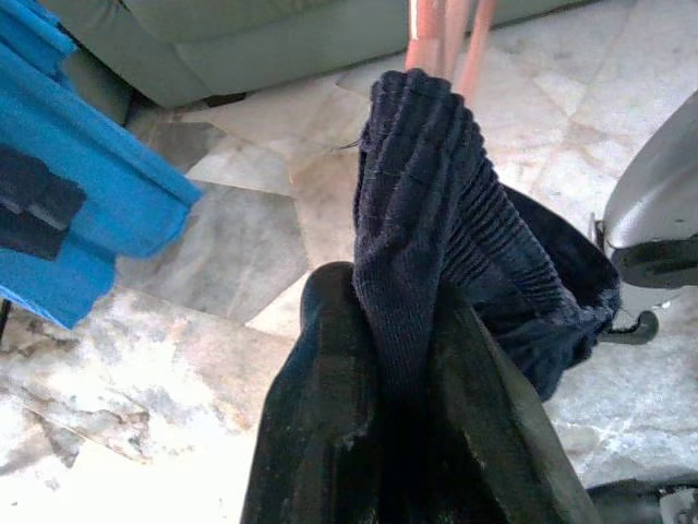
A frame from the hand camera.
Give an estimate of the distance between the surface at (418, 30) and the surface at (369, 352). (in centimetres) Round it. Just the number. 7
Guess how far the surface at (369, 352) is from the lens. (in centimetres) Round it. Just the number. 6
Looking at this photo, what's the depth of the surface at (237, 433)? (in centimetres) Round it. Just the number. 78
